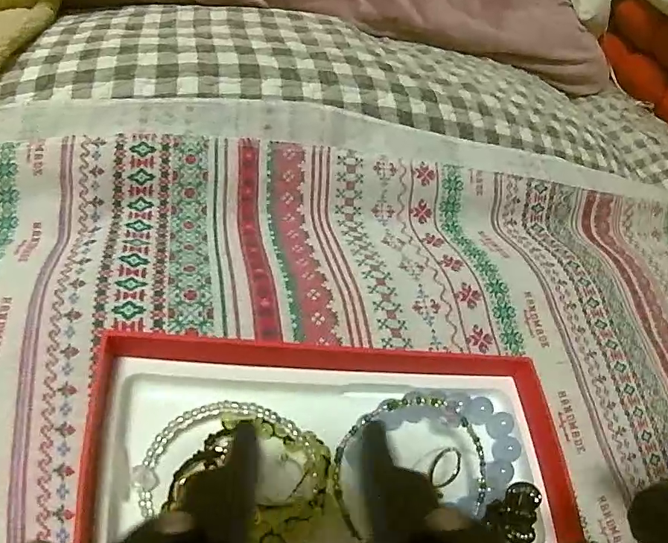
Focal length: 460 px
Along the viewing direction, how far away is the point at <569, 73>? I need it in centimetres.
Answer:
60.4
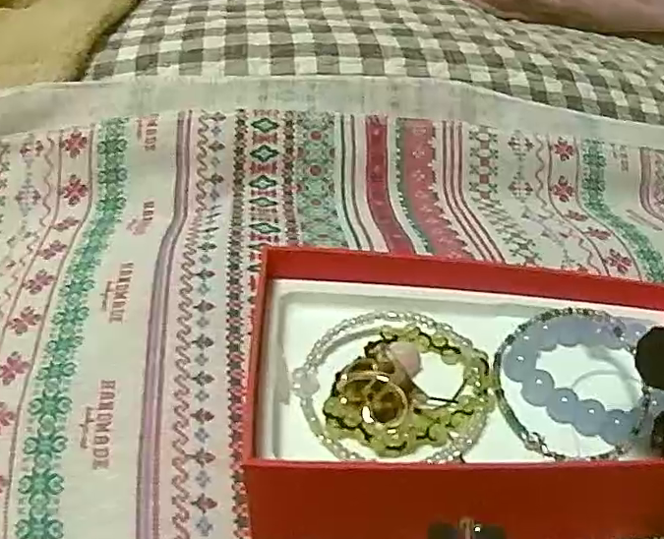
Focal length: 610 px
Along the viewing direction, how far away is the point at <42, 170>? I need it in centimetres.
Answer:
33.5
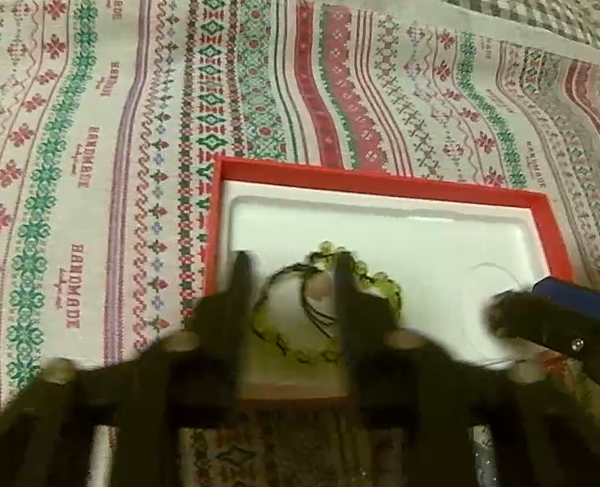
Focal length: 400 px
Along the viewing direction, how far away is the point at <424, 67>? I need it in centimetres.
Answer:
29.5
